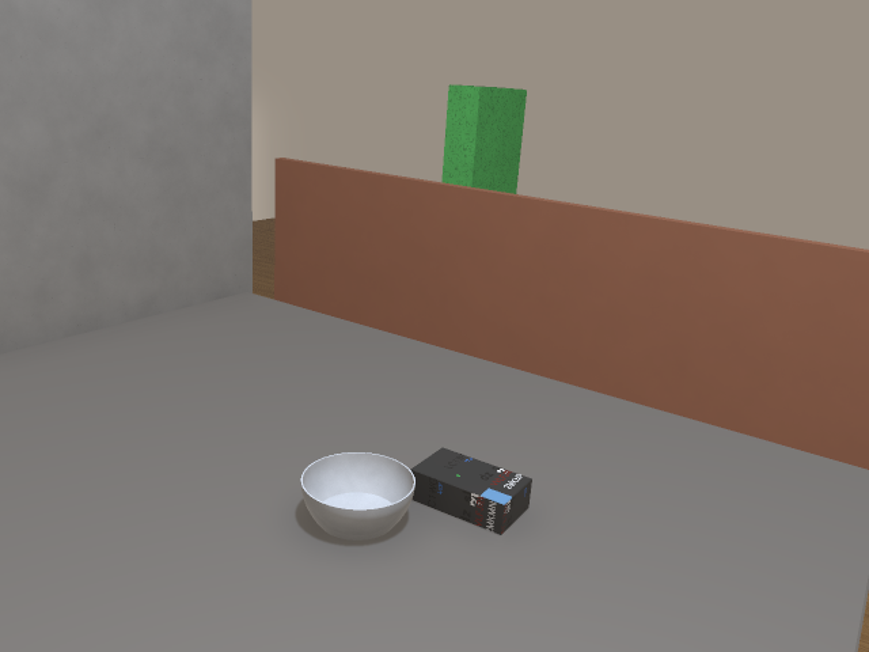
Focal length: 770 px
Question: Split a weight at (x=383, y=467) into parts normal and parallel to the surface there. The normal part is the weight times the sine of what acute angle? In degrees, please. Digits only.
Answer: 12

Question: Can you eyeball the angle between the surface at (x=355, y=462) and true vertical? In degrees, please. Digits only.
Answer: 10

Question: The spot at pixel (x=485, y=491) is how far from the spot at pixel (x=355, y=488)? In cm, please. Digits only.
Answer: 12.2

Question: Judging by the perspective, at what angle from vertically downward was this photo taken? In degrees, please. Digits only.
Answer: 72

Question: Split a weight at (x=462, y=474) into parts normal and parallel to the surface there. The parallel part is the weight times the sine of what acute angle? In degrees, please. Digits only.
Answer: 0

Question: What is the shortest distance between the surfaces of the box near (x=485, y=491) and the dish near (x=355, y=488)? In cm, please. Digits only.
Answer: 0.9

